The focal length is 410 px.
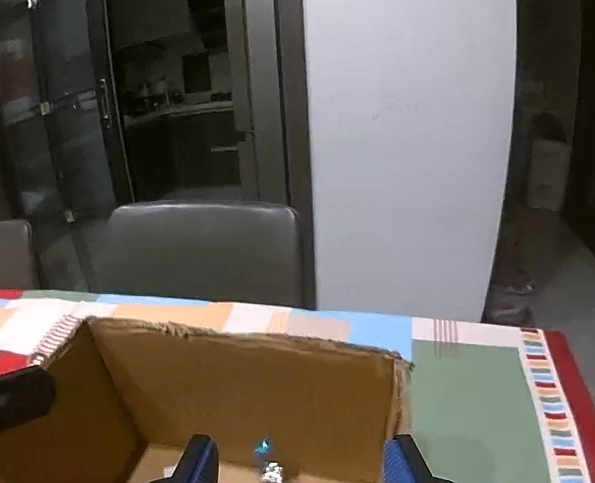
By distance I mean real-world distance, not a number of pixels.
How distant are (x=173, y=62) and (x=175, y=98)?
14.38 inches

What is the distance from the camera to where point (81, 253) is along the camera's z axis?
1.74 metres

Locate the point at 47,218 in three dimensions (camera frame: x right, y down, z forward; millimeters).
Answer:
(-1164, -168, 1689)

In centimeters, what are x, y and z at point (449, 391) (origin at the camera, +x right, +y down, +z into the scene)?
(16.0, 15.1, 38.7)

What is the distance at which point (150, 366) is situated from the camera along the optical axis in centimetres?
27.9

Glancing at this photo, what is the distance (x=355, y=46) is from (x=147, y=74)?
313.6cm

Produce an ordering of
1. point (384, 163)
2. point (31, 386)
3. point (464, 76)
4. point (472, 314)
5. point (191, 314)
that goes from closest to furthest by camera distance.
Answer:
point (31, 386)
point (191, 314)
point (464, 76)
point (384, 163)
point (472, 314)

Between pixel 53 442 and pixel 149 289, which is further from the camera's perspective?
pixel 149 289

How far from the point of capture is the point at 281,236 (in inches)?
23.45

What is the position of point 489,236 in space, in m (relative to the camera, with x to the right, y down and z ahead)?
(0.604, -0.039, 1.207)

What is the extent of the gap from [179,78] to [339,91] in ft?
9.59

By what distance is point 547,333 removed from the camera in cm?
45.9

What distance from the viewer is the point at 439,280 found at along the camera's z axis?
4.299ft

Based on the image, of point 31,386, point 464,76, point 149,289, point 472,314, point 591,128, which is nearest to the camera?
point 31,386

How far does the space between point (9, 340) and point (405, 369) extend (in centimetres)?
60.1

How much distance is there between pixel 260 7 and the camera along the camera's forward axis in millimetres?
1210

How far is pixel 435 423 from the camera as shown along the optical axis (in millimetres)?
348

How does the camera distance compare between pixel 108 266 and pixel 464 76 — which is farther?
pixel 464 76

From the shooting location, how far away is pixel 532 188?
9.518 ft

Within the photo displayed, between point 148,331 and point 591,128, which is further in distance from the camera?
point 591,128

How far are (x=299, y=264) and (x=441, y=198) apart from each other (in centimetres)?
76.4

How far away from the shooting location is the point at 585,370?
132.7 cm

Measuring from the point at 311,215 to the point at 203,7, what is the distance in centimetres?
273.3
